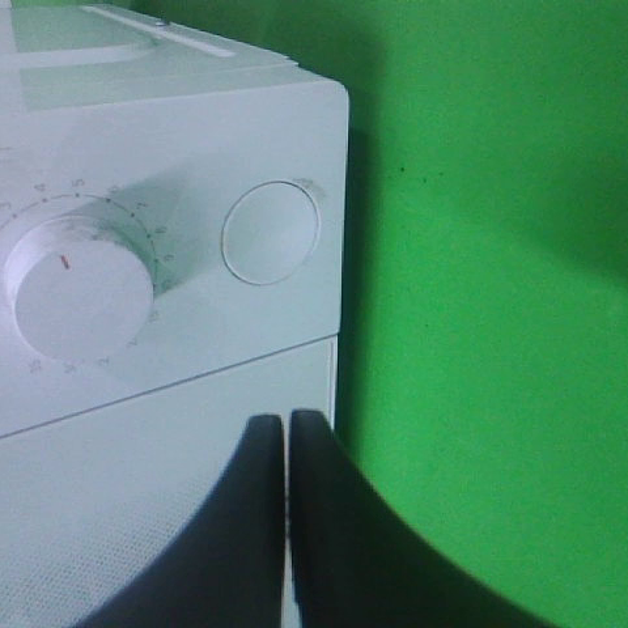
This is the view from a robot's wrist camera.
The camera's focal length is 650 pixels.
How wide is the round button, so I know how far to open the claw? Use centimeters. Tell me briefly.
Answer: Roughly 3.5 centimeters.
